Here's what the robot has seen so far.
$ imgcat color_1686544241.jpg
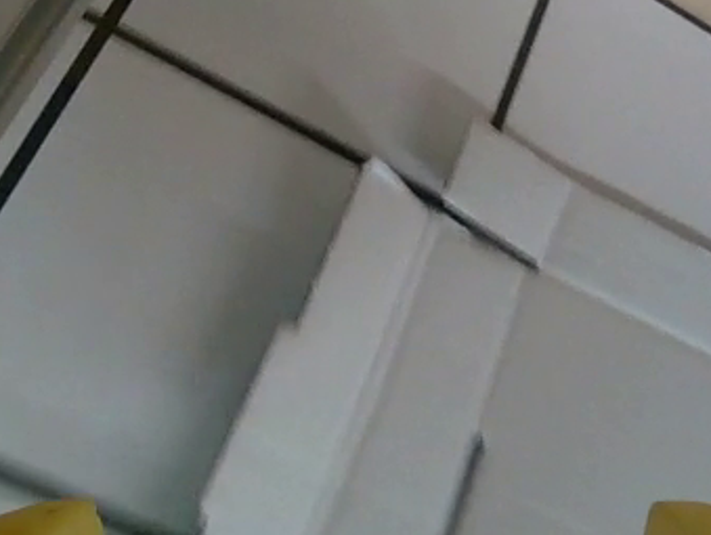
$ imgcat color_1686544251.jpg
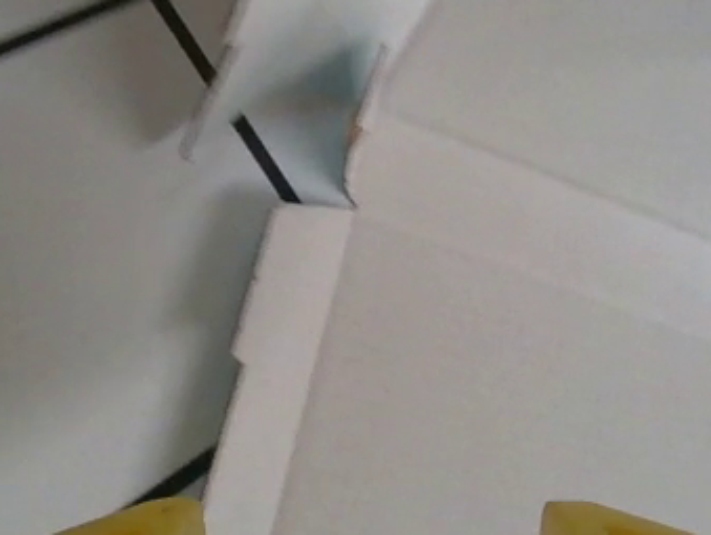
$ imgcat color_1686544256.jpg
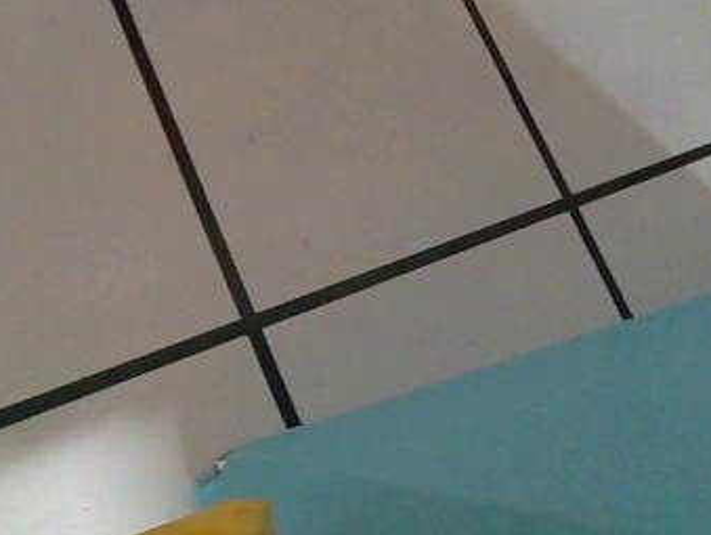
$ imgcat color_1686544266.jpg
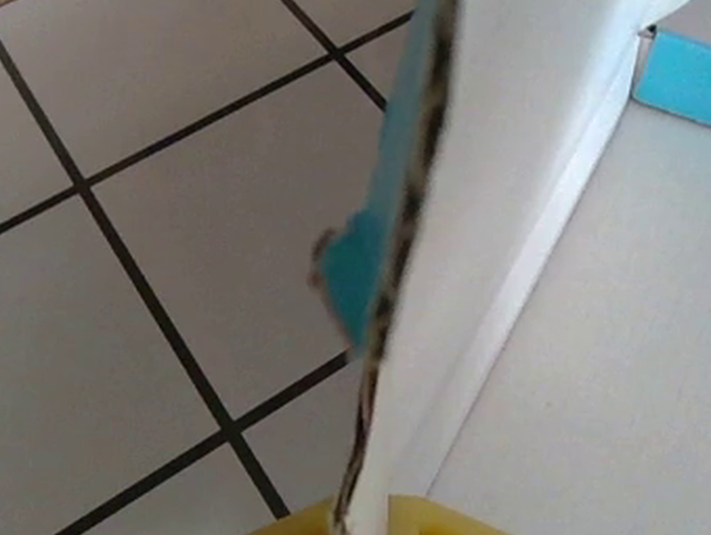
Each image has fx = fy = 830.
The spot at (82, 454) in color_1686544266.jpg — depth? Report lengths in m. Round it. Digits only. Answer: 0.23
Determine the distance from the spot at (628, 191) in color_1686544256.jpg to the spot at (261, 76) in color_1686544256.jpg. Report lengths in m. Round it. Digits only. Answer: 0.11
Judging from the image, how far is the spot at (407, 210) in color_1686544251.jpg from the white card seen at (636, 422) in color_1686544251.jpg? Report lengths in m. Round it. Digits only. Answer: 0.08
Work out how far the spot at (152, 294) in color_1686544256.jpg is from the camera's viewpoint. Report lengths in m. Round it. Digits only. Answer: 0.19
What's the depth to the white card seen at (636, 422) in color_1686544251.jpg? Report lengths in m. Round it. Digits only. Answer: 0.21
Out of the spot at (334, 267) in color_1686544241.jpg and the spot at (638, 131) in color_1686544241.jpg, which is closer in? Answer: spot at (334, 267) in color_1686544241.jpg
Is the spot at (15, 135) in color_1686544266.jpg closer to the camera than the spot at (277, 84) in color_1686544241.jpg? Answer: No.
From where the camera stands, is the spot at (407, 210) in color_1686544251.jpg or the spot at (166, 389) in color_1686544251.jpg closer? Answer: spot at (166, 389) in color_1686544251.jpg
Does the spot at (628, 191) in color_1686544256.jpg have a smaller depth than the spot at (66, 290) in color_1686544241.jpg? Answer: No.
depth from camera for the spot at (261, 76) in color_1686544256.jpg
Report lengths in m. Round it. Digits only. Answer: 0.22
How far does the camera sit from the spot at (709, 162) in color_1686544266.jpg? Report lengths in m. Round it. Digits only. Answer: 0.27
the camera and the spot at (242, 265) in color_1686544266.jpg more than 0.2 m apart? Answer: Yes.
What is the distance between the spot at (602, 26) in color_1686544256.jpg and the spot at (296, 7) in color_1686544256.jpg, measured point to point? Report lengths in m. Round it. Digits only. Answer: 0.10
